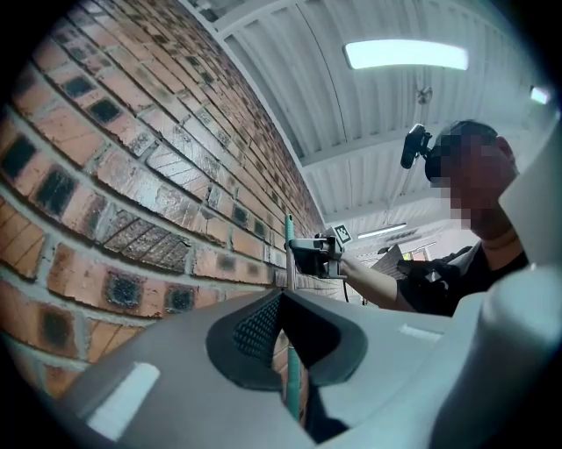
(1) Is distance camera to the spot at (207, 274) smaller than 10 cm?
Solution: no
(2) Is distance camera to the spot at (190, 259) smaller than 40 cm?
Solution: yes
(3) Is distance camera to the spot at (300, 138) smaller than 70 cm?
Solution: no
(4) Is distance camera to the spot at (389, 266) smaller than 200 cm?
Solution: yes
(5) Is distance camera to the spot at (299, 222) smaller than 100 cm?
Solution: yes
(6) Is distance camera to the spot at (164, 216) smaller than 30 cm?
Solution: yes
